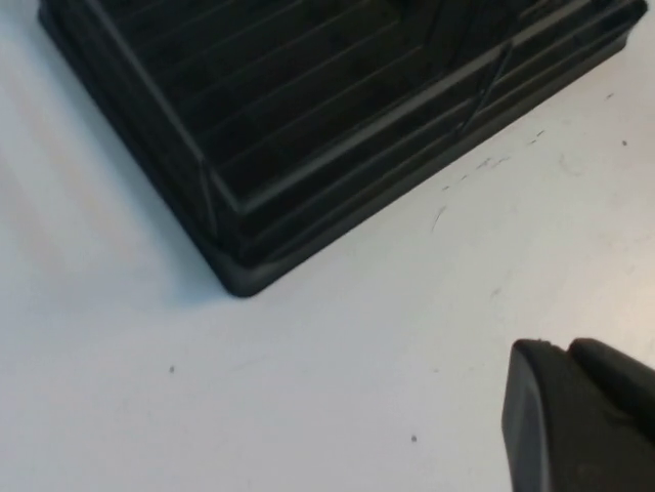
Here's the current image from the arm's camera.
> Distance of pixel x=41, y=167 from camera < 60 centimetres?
yes
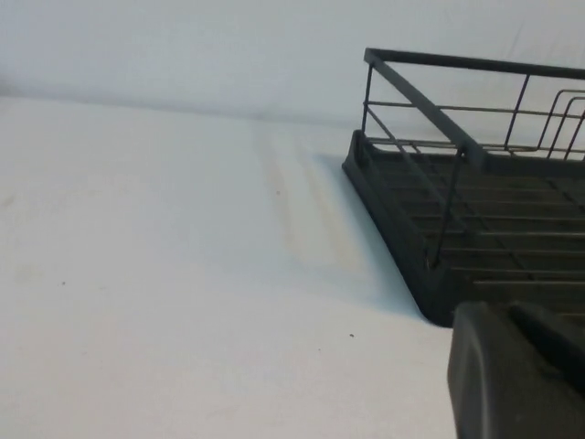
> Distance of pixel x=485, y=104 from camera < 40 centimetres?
no
